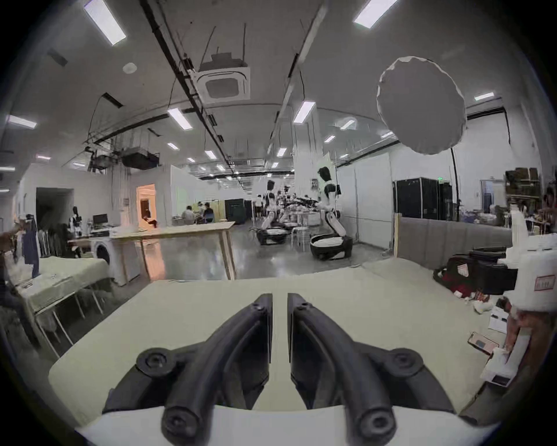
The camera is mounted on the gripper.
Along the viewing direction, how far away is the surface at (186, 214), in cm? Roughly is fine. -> I'd estimate 557 centimetres.
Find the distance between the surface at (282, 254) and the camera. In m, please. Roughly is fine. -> It's about 3.20 metres away.
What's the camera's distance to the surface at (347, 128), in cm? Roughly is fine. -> Maybe 692 centimetres.
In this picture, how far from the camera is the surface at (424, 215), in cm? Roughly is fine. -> Maybe 291 centimetres.
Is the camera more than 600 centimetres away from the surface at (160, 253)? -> No.
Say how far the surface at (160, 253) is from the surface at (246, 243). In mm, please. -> About 2410 millimetres, straight-line.
